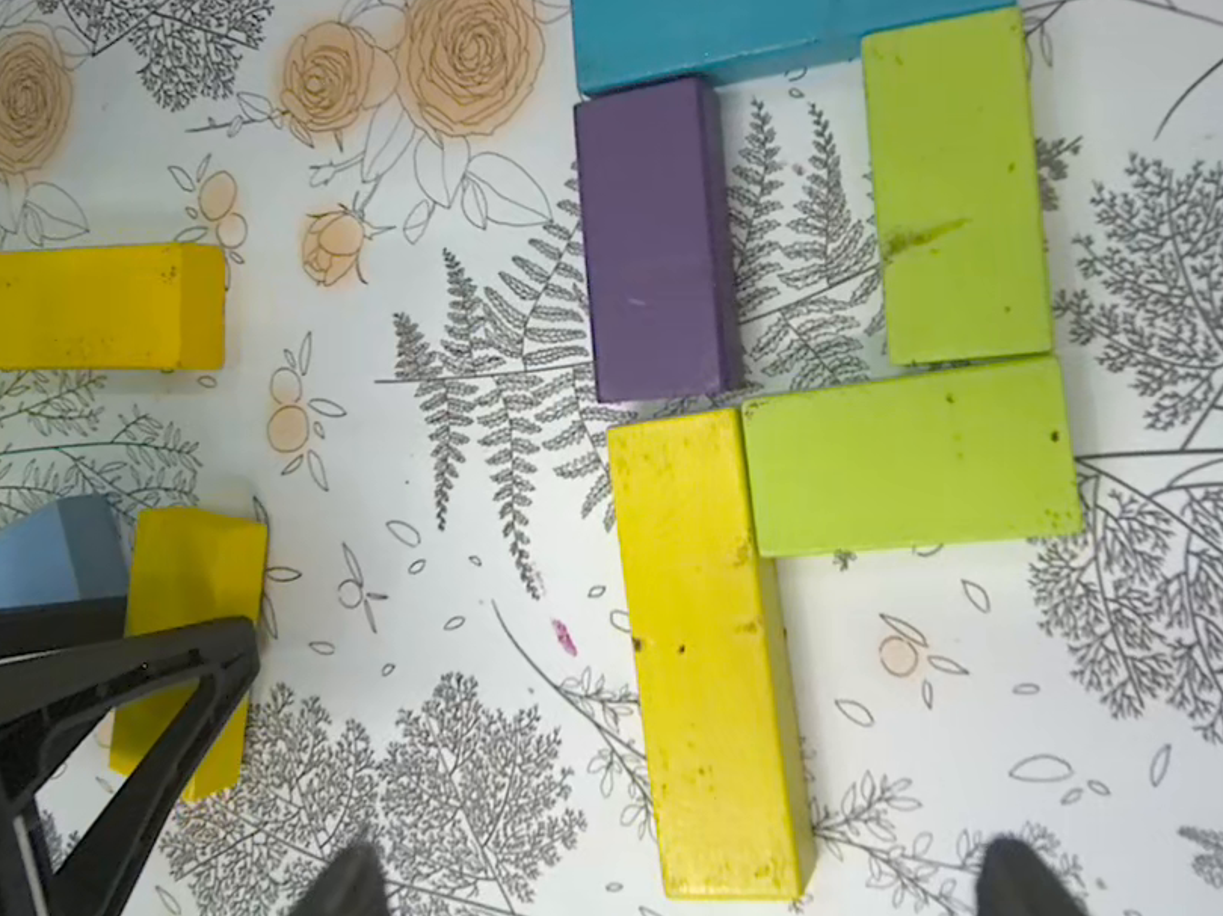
Q1. What gripper opening do I need for the long yellow block located at 708,673?
A1. approx. 3 cm

Q2. Give your best guess for how wide the purple block located at 648,139 is.
A2. approx. 3 cm

Q3. Let me check the distance from the purple block located at 648,139 to the long yellow block located at 708,673.
A3. approx. 10 cm

